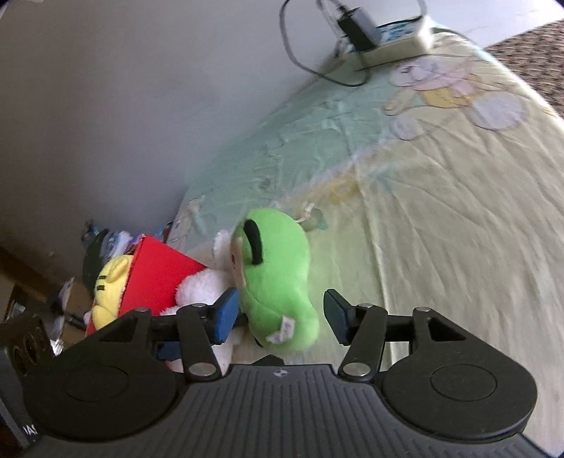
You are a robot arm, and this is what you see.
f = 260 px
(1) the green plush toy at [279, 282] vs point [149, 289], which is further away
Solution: Point [149, 289].
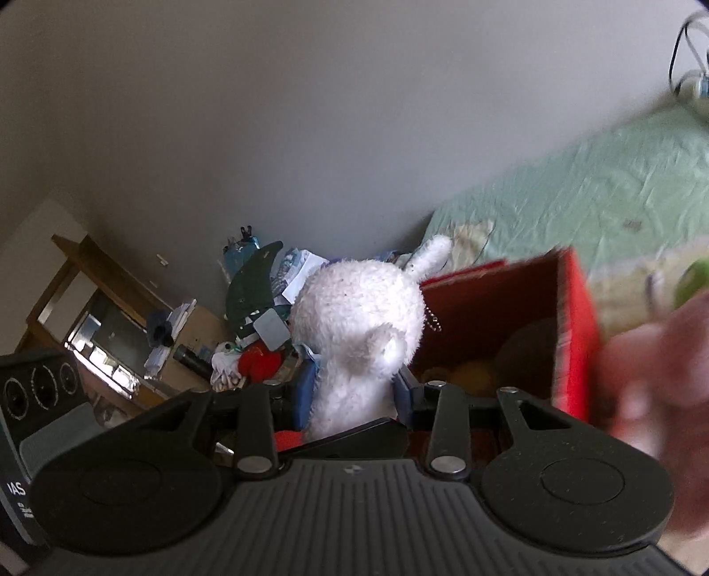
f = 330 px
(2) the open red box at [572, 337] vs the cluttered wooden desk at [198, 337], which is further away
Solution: The cluttered wooden desk.
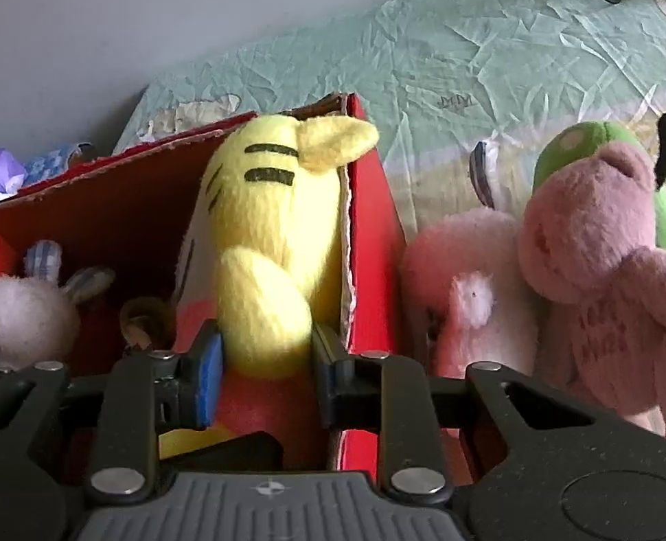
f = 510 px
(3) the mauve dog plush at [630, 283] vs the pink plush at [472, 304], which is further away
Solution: The pink plush.
